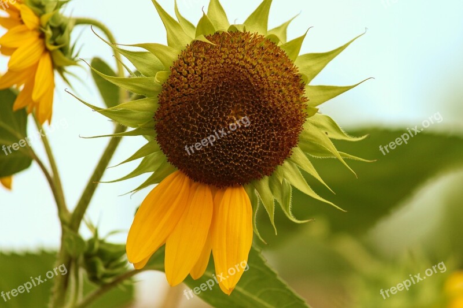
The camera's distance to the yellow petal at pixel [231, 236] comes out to 49 centimeters.
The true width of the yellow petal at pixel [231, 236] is 2 centimeters.
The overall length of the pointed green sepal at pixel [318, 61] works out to 4 centimeters.
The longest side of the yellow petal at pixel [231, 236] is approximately 6 centimeters.
